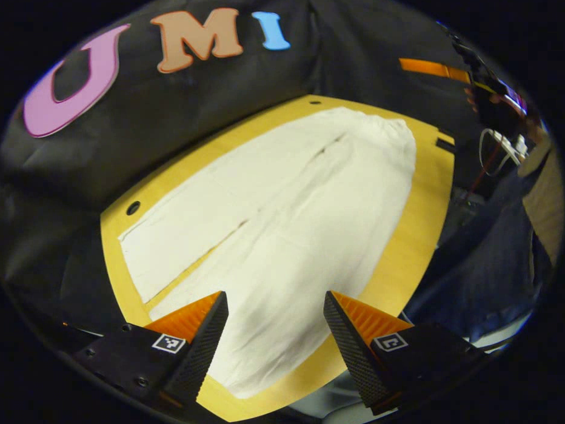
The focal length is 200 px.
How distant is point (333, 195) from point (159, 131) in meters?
0.464

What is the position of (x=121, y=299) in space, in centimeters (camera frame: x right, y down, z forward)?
(-28.6, 17.7, 22.1)

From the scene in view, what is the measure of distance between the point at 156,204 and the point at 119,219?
0.421ft

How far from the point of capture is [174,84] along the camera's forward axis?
0.331 metres

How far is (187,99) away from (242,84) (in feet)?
0.612

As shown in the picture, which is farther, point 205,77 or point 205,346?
point 205,77

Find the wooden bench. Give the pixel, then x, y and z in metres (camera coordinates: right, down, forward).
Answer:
(408, 253), at (0.187, 0.069, 0.237)

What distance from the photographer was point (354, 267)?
0.241 m

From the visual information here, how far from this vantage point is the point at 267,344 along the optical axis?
182 mm

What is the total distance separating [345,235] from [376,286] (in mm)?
96

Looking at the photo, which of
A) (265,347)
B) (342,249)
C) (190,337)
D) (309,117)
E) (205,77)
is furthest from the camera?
(309,117)

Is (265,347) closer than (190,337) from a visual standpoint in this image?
No

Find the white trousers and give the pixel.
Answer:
(276, 236)

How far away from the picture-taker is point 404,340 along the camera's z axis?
5.6 cm

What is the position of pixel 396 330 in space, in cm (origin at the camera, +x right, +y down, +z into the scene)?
(6.3, 7.2, 7.2)

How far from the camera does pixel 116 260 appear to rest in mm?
277

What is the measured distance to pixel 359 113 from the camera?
532 mm

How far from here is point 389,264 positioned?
23.3 centimetres

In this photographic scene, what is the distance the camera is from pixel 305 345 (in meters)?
0.178
